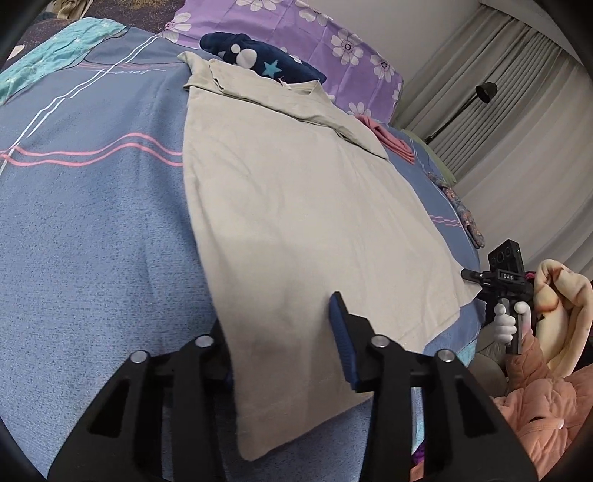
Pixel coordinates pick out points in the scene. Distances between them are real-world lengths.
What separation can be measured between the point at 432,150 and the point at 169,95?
5.521 ft

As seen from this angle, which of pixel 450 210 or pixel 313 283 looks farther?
pixel 450 210

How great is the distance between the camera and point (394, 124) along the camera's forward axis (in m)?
1.56

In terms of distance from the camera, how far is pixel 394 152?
62.2 centimetres

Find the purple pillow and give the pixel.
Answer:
(296, 33)

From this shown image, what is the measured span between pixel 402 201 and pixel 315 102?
1.008 ft

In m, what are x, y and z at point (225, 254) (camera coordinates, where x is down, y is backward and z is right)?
(0.007, -0.119, -0.037)

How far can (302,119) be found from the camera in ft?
1.10

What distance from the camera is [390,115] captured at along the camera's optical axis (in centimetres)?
131.0

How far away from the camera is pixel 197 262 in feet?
0.37

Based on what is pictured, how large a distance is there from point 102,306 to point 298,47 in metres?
1.28

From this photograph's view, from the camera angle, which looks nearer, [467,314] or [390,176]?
[467,314]

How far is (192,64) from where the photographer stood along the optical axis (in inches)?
10.20

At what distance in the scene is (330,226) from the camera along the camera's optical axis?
0.18 meters

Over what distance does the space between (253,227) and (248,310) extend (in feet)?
0.17

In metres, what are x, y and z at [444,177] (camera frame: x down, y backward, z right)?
(-0.380, -1.096, 0.880)

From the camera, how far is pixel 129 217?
10.2 cm

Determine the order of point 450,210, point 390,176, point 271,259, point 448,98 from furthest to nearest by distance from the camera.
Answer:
point 448,98 > point 450,210 > point 390,176 > point 271,259
